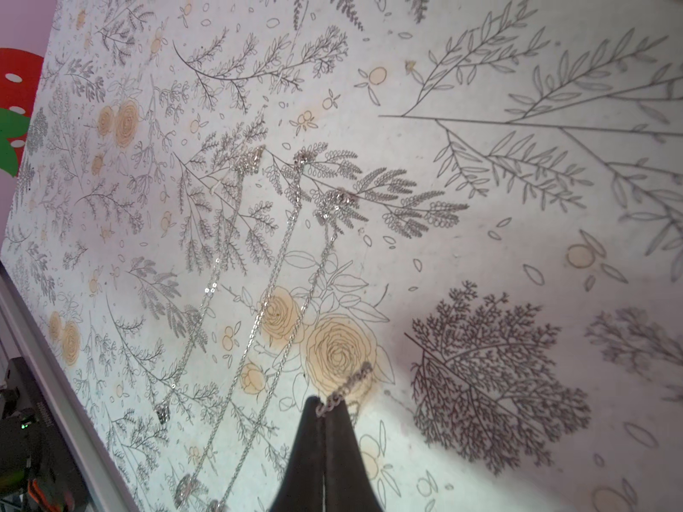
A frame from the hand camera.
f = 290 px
Prompt: By how much does the camera's distance to the surface at x=368, y=148 exceed its distance to the surface at x=363, y=474? No need to be exact.
Response: approximately 7 cm

Prompt: Check whether the distance from the camera to the surface at x=7, y=307 exceeds 20 cm.
Response: yes

Prompt: How far is the surface at x=376, y=356 from me, looking through this camera? No need to be exact.
Response: approximately 13 cm

Prompt: What's the as-the-crow-flies distance from the surface at x=376, y=356 to the surface at x=591, y=409? No need to be exact.
Response: approximately 7 cm

Prompt: Can you tell if the surface at x=541, y=22 is more than 4.8 cm away from the camera?
Response: yes

